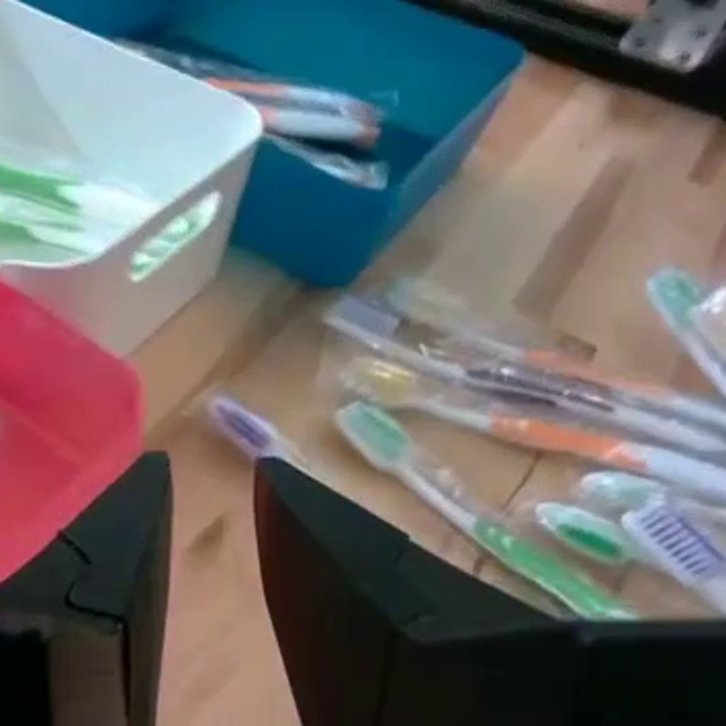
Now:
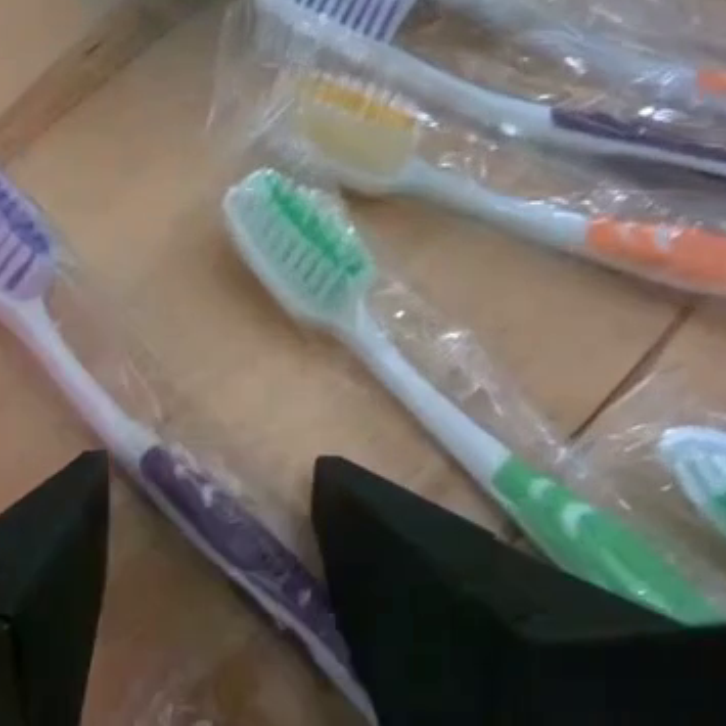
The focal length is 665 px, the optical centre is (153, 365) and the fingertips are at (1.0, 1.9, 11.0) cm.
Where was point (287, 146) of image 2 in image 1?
[358, 389]
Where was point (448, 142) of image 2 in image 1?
[427, 385]
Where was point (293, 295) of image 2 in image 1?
[375, 455]
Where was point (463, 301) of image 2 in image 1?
[446, 456]
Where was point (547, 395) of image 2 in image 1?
[488, 494]
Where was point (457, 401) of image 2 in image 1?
[451, 499]
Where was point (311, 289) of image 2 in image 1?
[385, 452]
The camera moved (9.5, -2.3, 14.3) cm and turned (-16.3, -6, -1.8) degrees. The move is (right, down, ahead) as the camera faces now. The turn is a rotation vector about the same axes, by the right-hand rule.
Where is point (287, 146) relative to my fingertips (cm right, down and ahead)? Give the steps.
Same point in image 1: (358, 389)
Lens distortion: small
With the camera's turn undone = (358, 389) rotated by (16.3, 6, 1.8) degrees = (447, 201)
Shift in x = 447 - 287 = 160 px
Pixels from centre = 447 - 153 = 294 px
Depth = (focal length * move right - pixels from centre * move ahead) / shift = (665 * 9.5 - 294 * 14.3) / 160 = (6317.5 - 4204.2) / 160 = 2113.3 / 160 = 13.2 cm
Right of the camera = (x - centre x) * depth / focal length = (287 - 153) * 13.2 / 665 = 2.7 cm
Down from the camera = (y - centre y) * depth / focal length = (146 - 365) * 13.2 / 665 = -4.3 cm
Offset = (right, down, depth) - fingertips = (2.7, -4.3, 13.2) - (1.0, 1.9, 11.0) = (1.7, -6.2, 2.2) cm
Between the fingers? no
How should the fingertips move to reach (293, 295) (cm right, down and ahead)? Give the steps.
Same point in image 1: (375, 455)
Lens distortion: small
With the camera's turn undone = (375, 455) rotated by (16.3, 6, 1.8) degrees = (456, 273)
Shift in x = 456 - 293 = 163 px
Pixels from centre = 456 - 153 = 303 px
Depth = (focal length * move right - pixels from centre * move ahead) / shift = (665 * 9.5 - 303 * 14.3) / 163 = (6317.5 - 4332.9) / 163 = 1984.6 / 163 = 12.2 cm
Right of the camera = (x - centre x) * depth / focal length = (293 - 153) * 12.2 / 665 = 2.6 cm
Down from the camera = (y - centre y) * depth / focal length = (295 - 365) * 12.2 / 665 = -1.3 cm
Offset = (right, down, depth) - fingertips = (2.6, -1.3, 12.2) - (1.0, 1.9, 11.0) = (1.6, -3.2, 1.2) cm
Between the fingers? no
